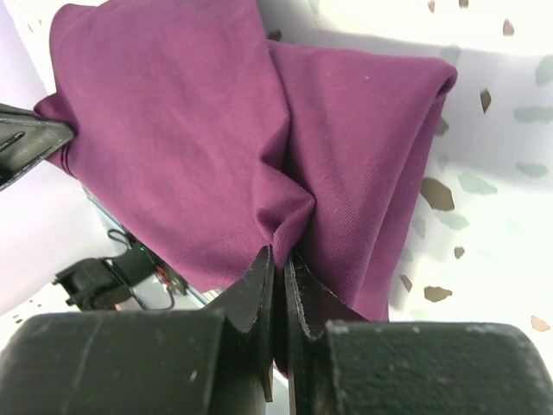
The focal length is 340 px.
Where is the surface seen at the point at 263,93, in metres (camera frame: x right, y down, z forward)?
(-0.008, -0.049, 0.139)

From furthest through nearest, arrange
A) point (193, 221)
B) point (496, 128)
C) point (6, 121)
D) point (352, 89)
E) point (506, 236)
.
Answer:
point (6, 121), point (193, 221), point (506, 236), point (496, 128), point (352, 89)

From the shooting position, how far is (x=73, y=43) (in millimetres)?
225

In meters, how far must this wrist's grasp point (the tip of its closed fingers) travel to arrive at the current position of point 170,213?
0.09

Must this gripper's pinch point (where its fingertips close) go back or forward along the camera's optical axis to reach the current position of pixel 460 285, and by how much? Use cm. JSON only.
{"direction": "forward", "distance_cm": 4.5}

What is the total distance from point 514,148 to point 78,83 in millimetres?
266

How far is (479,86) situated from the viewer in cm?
13.7

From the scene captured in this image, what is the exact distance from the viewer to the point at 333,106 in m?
0.12

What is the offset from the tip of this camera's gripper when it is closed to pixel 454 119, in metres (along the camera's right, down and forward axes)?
(0.078, -0.059, 0.001)

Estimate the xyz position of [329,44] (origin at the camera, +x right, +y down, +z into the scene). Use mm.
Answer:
(24, -87, 174)

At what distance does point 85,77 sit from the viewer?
0.745 ft

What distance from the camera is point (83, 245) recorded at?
83.1cm

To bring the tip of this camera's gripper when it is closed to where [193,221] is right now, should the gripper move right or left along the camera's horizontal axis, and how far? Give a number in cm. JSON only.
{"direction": "left", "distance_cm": 5.0}

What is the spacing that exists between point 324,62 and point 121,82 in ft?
0.46

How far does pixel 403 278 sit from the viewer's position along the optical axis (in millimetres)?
223

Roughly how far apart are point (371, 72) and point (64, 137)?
0.26 metres

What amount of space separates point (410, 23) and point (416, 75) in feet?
0.16

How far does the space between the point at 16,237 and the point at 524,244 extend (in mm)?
871

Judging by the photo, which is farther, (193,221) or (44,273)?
(44,273)

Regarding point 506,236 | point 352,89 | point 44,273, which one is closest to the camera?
point 352,89

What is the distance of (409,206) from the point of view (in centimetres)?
15.7

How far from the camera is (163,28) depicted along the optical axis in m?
0.17

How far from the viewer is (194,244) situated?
19.8 centimetres

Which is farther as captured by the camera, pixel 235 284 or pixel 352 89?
pixel 352 89

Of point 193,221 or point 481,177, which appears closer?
point 481,177

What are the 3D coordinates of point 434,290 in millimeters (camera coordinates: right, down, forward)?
(94, 48, 210)

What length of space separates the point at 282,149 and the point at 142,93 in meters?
0.11
